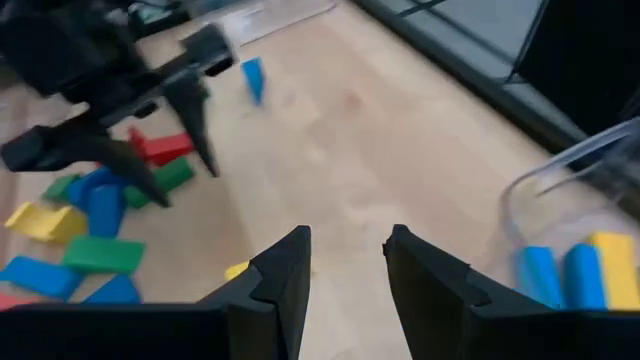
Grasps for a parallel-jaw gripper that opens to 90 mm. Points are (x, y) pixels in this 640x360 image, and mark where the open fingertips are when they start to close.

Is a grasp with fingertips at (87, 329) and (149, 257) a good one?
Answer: Yes

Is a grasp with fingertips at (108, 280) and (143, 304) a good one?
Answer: Yes

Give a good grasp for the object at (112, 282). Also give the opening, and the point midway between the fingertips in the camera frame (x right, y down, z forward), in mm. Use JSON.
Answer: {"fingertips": [[106, 317], [141, 265]], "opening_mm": 49, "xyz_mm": [-179, 99, 291]}

